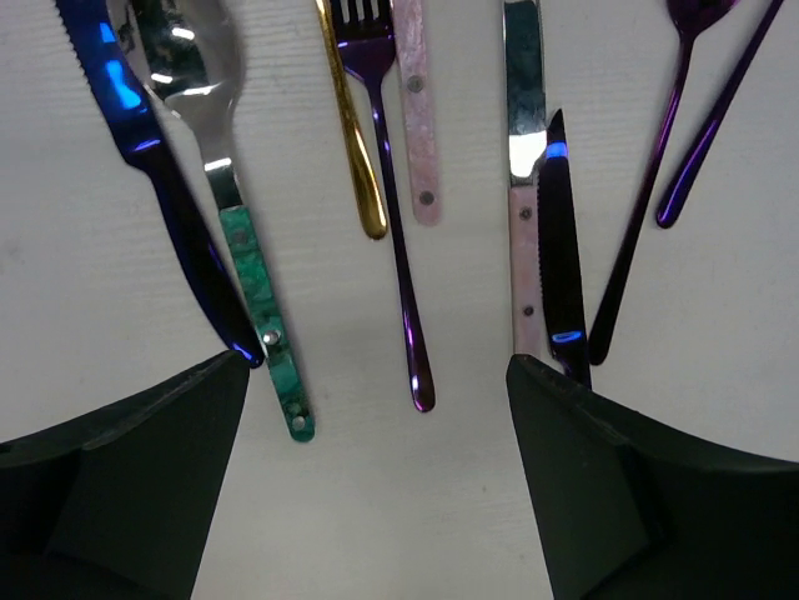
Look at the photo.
- To drag the gold handle seen at (367, 193) across to the purple fork seen at (365, 36), does it go up or down in the image?
- Up
- would sliding the gripper to the right take it further from the pink-handled knife seen at (408, 21)? Answer yes or no.
- No
- If the robot picked up the pink-handled knife seen at (408, 21) and carried it over to the gold handle seen at (367, 193), would it move up or down in the image?
- Down
